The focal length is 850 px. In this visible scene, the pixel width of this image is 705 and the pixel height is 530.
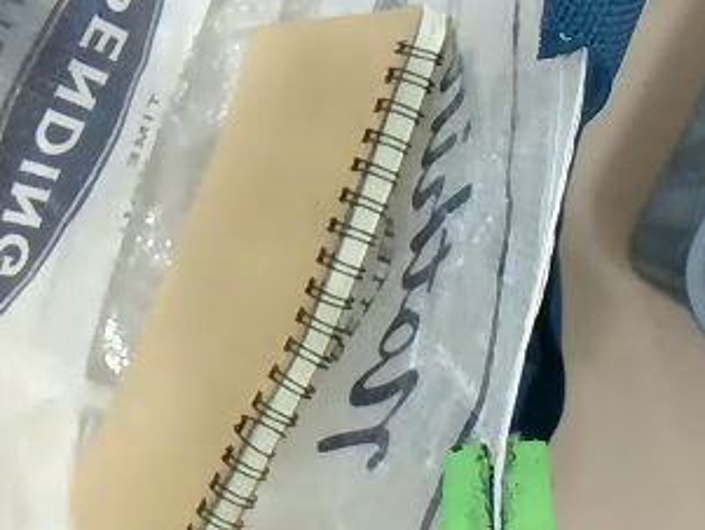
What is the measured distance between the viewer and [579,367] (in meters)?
0.344

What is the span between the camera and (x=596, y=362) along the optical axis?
13.60 inches

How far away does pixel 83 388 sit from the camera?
31.2 centimetres

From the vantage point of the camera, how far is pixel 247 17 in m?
0.306

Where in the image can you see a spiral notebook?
[242,352]

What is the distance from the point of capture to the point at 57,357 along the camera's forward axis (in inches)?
12.16

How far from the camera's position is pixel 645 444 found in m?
0.350

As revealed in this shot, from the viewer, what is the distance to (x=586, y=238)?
347 millimetres
